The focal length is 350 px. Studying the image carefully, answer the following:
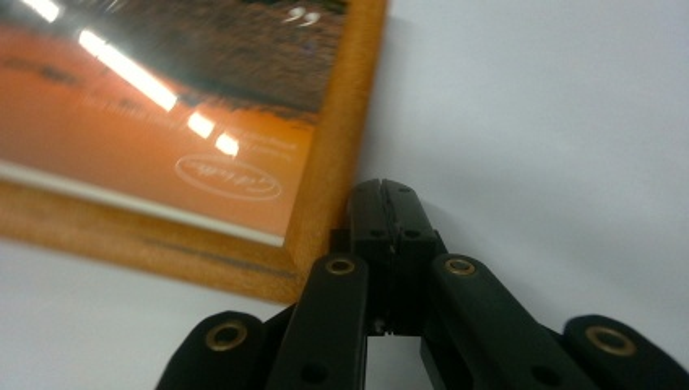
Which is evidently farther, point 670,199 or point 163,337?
point 670,199

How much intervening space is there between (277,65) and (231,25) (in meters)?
0.029

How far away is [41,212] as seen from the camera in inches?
4.78

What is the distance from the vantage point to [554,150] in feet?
0.406

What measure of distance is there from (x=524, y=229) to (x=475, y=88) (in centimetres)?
5.7

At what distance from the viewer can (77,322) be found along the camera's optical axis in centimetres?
11.0

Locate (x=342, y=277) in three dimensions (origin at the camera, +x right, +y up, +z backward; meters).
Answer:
(0.000, -0.016, -0.070)

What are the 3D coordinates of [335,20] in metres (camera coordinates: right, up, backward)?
(-0.003, 0.072, -0.144)

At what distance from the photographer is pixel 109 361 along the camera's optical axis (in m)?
0.107

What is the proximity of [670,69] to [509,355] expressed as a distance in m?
0.149

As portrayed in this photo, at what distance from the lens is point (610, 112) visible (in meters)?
0.128

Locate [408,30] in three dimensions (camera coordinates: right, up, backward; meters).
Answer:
(0.027, 0.070, -0.149)

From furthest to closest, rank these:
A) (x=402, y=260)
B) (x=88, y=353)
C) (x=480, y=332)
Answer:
(x=88, y=353)
(x=402, y=260)
(x=480, y=332)

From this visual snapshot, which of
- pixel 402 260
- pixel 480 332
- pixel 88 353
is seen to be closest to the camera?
pixel 480 332

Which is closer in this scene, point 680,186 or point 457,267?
point 457,267

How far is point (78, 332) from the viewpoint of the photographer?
0.109 metres

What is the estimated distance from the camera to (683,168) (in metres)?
0.119

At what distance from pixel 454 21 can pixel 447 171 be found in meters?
0.071

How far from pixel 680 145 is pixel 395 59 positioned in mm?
105

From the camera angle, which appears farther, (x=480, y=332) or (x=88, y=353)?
(x=88, y=353)

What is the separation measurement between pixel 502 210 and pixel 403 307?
0.191ft

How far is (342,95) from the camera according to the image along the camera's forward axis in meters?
0.127

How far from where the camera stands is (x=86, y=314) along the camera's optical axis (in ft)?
0.365
